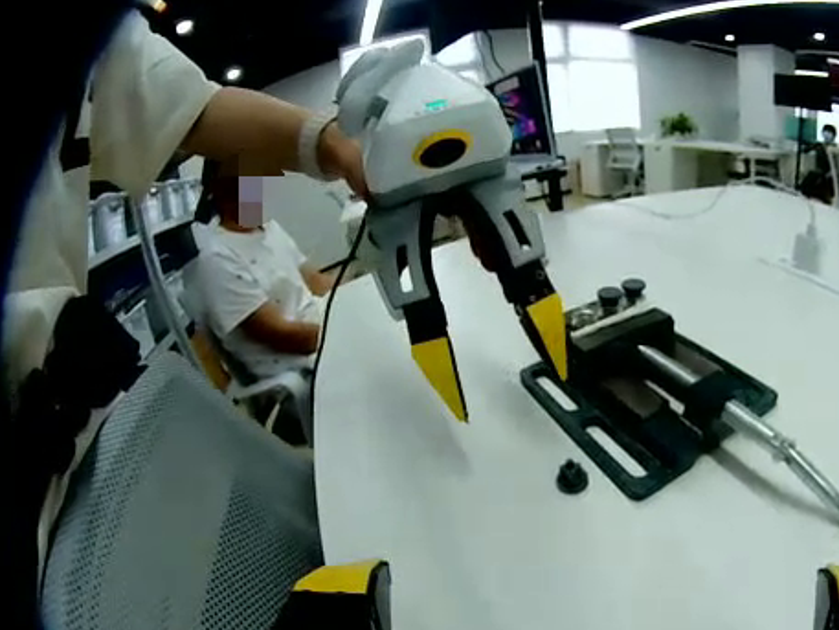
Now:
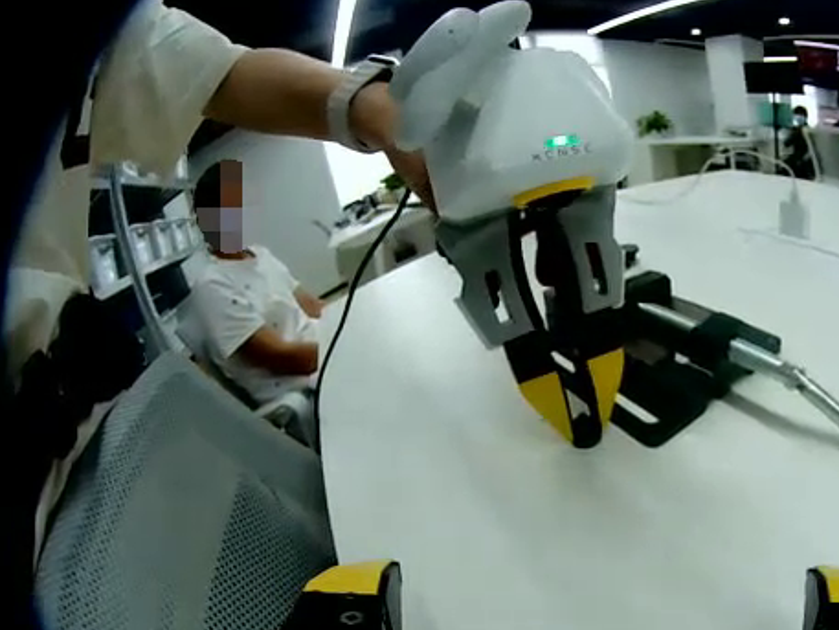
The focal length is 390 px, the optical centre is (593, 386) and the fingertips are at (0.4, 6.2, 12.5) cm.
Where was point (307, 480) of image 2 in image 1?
[299, 488]
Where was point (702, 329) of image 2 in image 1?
[699, 387]
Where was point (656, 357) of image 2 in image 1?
[650, 409]
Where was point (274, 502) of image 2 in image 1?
[267, 505]
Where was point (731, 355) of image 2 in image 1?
[724, 416]
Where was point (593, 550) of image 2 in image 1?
[572, 593]
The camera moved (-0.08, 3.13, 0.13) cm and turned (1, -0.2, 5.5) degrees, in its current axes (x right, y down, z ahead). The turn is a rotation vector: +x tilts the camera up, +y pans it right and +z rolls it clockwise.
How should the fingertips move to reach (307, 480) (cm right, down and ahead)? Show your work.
Match in image 1: (299, 488)
Lens distortion: too large to triangulate
Depth: about 23.6 cm
Right of the camera: about -22.1 cm
Down from the camera: about 7.2 cm
From the fingertips = (right, down, depth) - fingertips = (-22.1, 7.2, 23.6) - (0.4, 6.2, 12.5) = (-22.5, 1.0, 11.1) cm
Between the fingers? no
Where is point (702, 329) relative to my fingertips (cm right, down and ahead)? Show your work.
Match in image 1: (699, 387)
Lens distortion: small
Corrected for the turn = (699, 387) rotated by (-1, 0.2, -5.5) degrees = (700, 384)
Parallax in y = 384 - 329 = 55 px
Pixels from centre = 384 - 386 = -2 px
Depth = (focal length * move down - pixels from centre * move ahead) / parallax = (390 * 3.13 - (-2) * 0.13) / 55 = (1220.7 - (-0.26)) / 55 = 1220.96 / 55 = 22.2 cm
Right of the camera: about 6.4 cm
Down from the camera: about -3.4 cm
From the fingertips = (right, down, depth) - fingertips = (6.4, -3.4, 22.2) - (0.4, 6.2, 12.5) = (6.0, -9.6, 9.7) cm
Between the fingers? no
